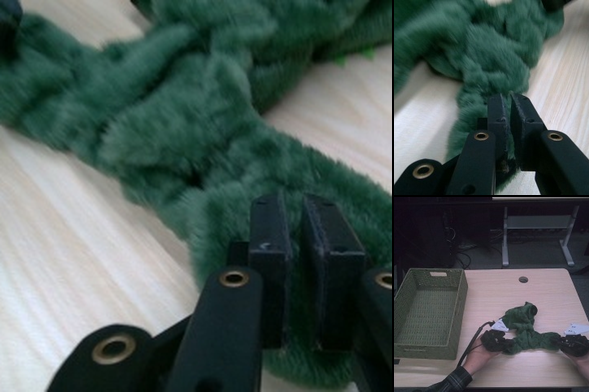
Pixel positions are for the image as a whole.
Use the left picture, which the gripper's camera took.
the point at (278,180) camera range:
10.4 cm
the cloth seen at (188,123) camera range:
13.8 cm
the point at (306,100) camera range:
17.6 cm
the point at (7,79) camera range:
17.5 cm
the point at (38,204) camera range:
17.0 cm
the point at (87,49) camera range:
18.2 cm
